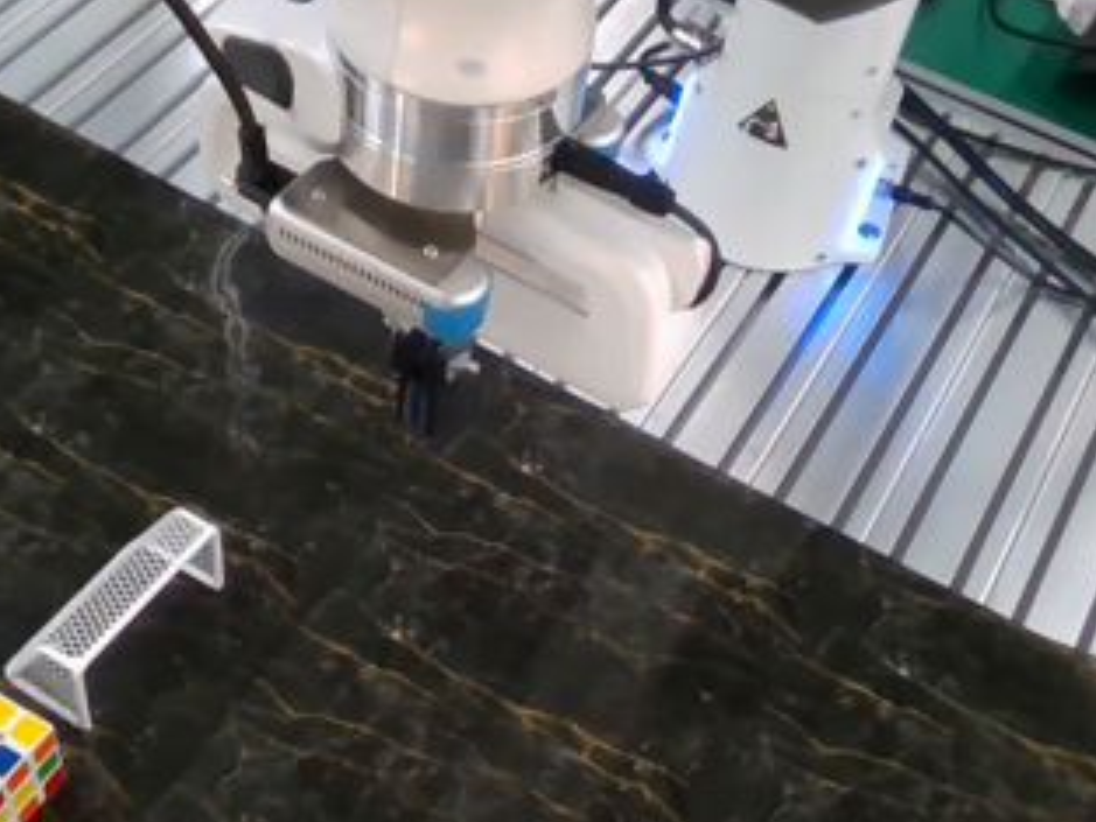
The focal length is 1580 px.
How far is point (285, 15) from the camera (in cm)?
52.6
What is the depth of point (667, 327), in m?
0.56
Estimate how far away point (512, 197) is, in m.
0.53
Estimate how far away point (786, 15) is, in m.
0.98
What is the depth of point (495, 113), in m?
0.49
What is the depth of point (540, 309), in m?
0.56
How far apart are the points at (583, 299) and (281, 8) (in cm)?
14.1
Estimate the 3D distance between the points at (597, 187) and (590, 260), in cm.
2.5
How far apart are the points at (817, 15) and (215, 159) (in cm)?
23.4
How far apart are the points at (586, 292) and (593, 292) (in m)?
0.003
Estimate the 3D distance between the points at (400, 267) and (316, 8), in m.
0.10
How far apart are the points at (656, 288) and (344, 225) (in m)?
0.13
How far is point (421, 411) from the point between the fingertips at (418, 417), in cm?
2.2
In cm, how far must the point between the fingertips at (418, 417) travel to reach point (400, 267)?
10.9
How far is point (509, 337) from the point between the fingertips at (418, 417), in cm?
11.2
